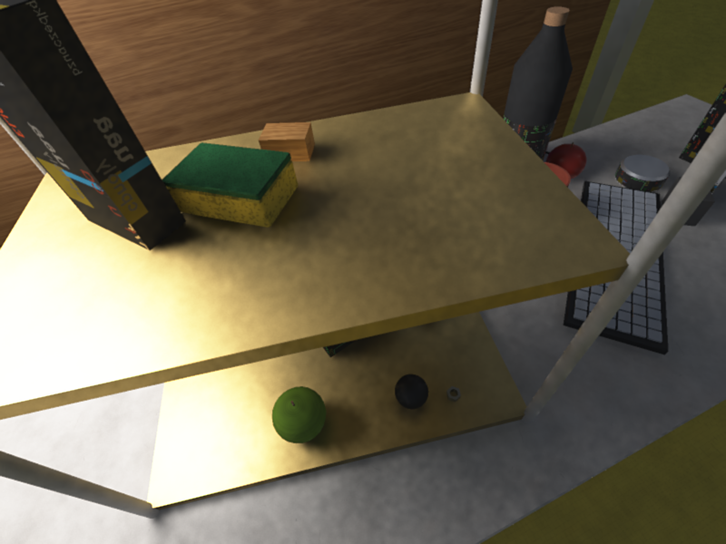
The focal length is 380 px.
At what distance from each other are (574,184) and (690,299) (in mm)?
302

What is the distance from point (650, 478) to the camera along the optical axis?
972mm

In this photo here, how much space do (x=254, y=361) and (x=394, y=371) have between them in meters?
0.308

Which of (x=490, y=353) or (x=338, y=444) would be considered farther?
(x=490, y=353)

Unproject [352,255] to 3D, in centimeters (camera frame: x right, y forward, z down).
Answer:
(-0.8, 27.9, -1.2)

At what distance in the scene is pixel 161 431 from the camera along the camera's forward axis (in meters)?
0.492

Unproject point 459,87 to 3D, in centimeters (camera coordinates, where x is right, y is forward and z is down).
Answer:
(27.1, 105.4, -51.8)

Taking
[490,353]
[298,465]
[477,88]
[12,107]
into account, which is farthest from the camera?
[490,353]

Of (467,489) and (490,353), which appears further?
(490,353)

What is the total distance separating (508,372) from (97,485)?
1.570ft

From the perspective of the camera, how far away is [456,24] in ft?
3.039

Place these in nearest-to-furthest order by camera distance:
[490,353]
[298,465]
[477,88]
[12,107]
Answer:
1. [12,107]
2. [477,88]
3. [298,465]
4. [490,353]

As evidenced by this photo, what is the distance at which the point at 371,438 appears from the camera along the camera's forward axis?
46.5cm

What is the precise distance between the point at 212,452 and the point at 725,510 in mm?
1214

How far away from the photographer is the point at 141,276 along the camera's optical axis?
0.926 ft

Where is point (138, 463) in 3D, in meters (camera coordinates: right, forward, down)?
(-0.289, 0.484, 0.247)

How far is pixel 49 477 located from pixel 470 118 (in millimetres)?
501

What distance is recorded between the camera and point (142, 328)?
0.824 feet

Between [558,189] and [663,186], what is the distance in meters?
0.624

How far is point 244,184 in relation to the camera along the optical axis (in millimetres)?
289

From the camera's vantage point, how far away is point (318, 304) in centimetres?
25.2

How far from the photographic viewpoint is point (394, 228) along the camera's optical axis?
0.963ft
